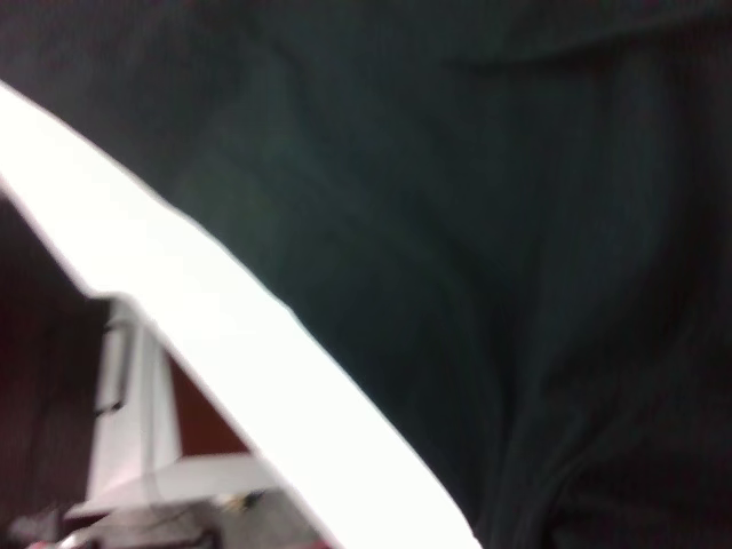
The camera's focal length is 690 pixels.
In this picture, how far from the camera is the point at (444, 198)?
28.7 centimetres
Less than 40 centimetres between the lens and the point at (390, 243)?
yes
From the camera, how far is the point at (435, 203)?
28.9 centimetres
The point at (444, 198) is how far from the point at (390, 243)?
3.0 centimetres
